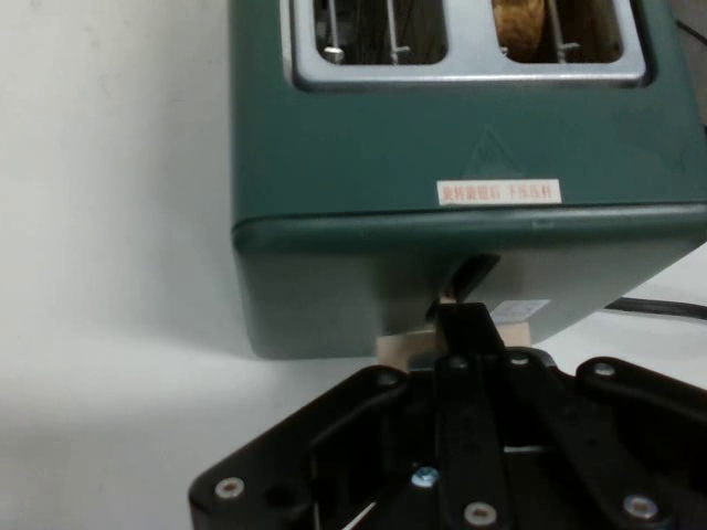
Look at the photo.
Say the depth of the spot at pixel <222, 96>.

13.2 in

Say the depth of the spot at pixel <335, 256>.

6.3 in

Say the depth of the spot at pixel <61, 76>.

13.0 in

Say the depth of the spot at pixel <162, 257>.

12.0 in

Say the depth of the spot at pixel <171, 292>.

11.8 in

Say the depth of the spot at pixel <229, 256>.

12.1 in

